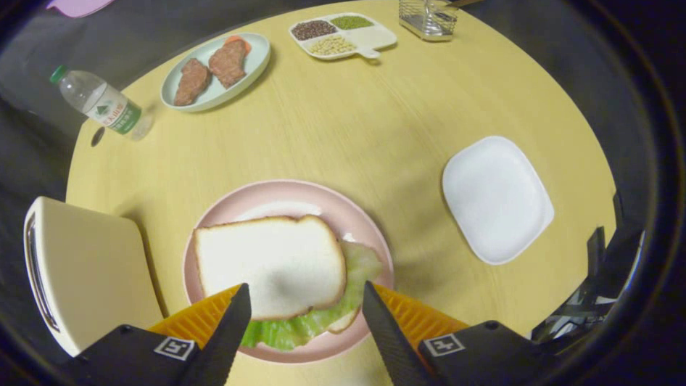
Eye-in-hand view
Pixel (215, 249) is at a depth of 7.7 inches.
Between pixel (215, 303) and pixel (466, 218), the lens is nearest to pixel (215, 303).
Pixel (421, 176) has a depth from the camera of 9.7 inches.
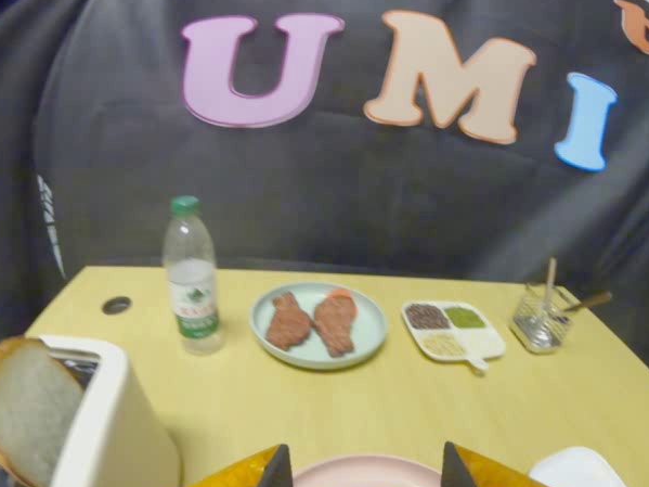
Pixel (264, 184) is at a depth of 29.4 inches.
Between pixel (212, 369) and pixel (217, 446), the lens is nearest to pixel (217, 446).
Pixel (185, 360) has a depth from the camera of 17.2 inches.
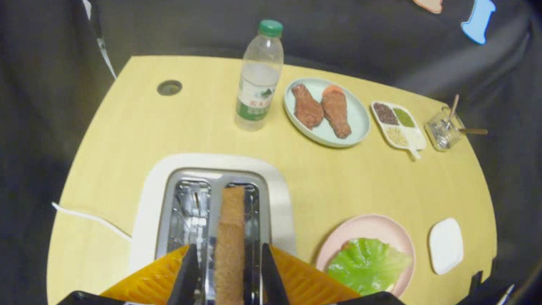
Pixel (272, 112) is at a depth of 19.7 inches.
Between pixel (382, 43) and pixel (206, 214), the lens is nearest to pixel (206, 214).
Pixel (60, 120) has a depth from the camera of 17.5 inches.
